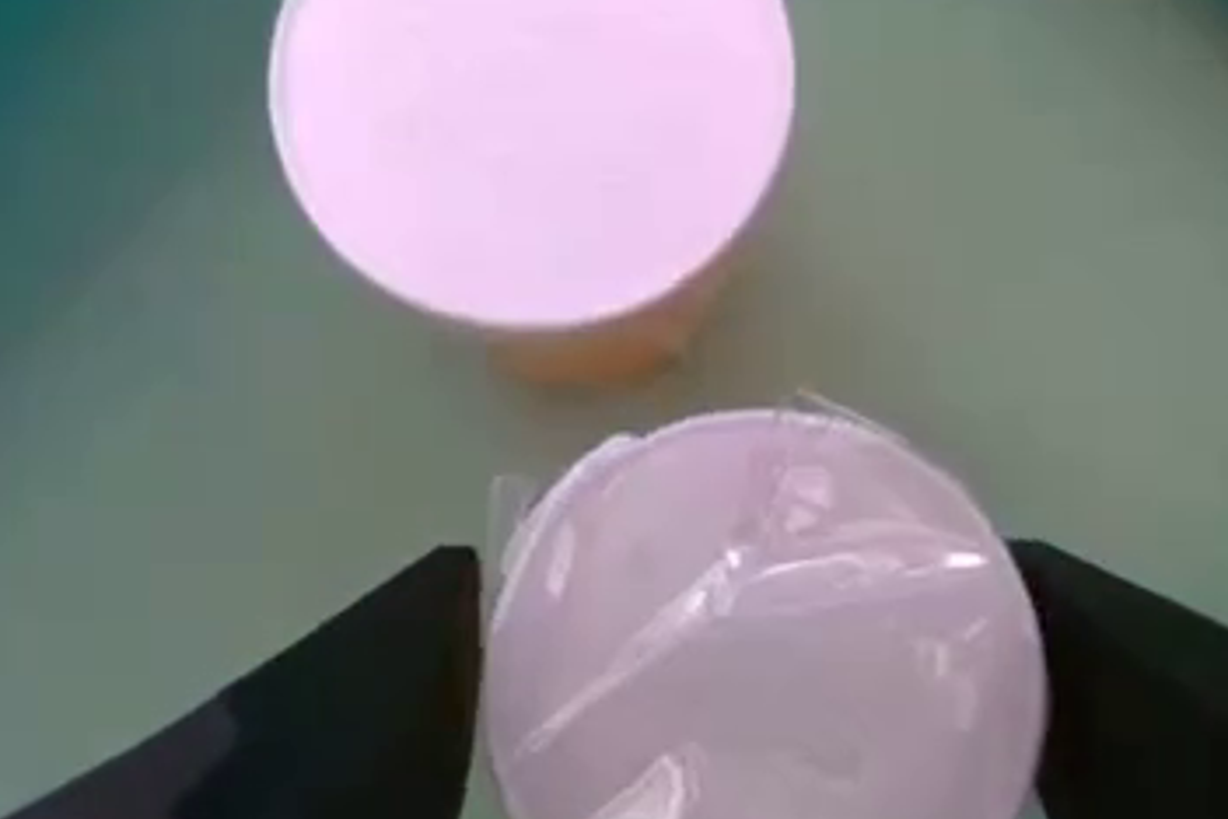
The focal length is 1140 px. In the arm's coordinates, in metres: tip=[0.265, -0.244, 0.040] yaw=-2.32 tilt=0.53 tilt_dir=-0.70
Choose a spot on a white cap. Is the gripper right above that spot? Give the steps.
White cap: pixel (760, 698)
Where the gripper would land: (764, 605)
Error right in the picture ~ -0.002 m
Error up in the picture ~ -0.007 m
Picture right, in the arm's axes = (cos(yaw), sin(yaw)) = (cos(-2.32), sin(-2.32)) = (-0.681, -0.732)
Picture up, in the arm's axes = (-sin(yaw), cos(yaw)) = (0.732, -0.681)
Move = error right * picture right + error up * picture up = -0.002 * (-0.681, -0.732) + (-0.007) * (0.732, -0.681) = (-0.004, 0.006) m
Target = tip + move = (0.265, -0.244) + (-0.004, 0.006) = (0.261, -0.238) m
Distance to move = sqrt((-0.004)**2 + 0.006**2) = 0.007 m
Lined up (within 0.02 m)? 0.007 < 0.02, so yes
